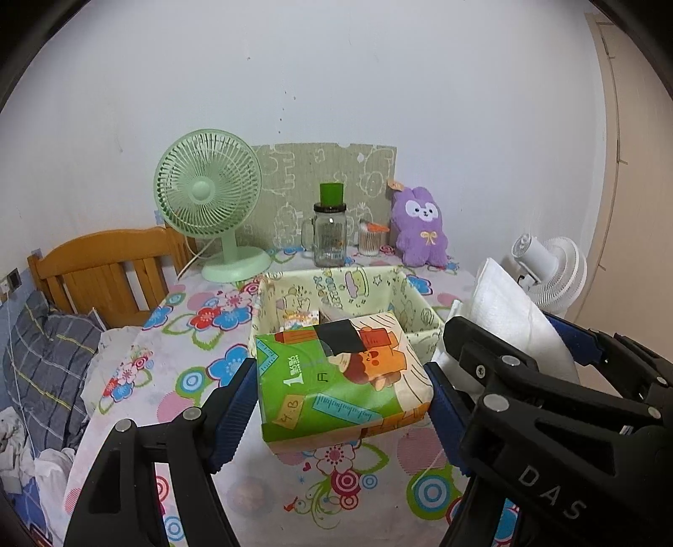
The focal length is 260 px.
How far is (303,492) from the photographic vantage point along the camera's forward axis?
7.35 inches

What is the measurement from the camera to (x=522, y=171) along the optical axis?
64.2 centimetres

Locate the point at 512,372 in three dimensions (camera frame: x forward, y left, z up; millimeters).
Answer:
(66, -55, -25)

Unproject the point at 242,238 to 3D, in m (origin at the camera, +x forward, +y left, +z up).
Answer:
(0.670, 0.267, 0.153)

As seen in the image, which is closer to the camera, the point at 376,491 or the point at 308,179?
the point at 376,491

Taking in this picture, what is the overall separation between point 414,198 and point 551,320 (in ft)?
1.862

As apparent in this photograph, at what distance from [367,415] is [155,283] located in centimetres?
81.3

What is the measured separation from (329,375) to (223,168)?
0.421 meters

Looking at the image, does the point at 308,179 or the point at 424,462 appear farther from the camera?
the point at 308,179

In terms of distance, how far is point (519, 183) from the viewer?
2.176 feet

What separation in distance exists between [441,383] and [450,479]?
0.192 m

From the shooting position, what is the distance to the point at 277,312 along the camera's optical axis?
14.35 inches

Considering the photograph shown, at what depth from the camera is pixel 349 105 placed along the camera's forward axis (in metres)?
0.523

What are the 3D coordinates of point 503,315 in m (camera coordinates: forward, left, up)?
(0.102, -0.076, -0.010)

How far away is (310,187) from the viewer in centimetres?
62.7

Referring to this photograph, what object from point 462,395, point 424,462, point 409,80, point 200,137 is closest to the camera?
point 462,395

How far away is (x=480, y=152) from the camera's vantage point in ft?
1.989

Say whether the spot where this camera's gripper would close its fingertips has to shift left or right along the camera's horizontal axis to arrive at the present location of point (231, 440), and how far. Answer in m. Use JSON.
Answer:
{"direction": "left", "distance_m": 0.037}

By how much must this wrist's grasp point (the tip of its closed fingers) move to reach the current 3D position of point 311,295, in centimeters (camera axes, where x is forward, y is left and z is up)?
(22.9, 3.9, 3.3)

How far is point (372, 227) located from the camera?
1.969 feet

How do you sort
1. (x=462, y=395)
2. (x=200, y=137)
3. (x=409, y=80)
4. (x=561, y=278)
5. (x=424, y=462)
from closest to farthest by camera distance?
(x=462, y=395)
(x=424, y=462)
(x=200, y=137)
(x=409, y=80)
(x=561, y=278)

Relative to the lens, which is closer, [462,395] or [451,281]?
[462,395]

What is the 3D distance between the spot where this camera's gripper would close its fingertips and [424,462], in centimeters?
18.0

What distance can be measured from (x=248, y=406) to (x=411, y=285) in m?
0.270

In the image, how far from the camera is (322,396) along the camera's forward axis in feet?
0.304

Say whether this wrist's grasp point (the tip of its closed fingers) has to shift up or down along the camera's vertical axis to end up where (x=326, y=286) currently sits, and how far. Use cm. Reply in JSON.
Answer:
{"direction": "up", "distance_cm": 4.5}

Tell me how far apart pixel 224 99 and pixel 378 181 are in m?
0.468
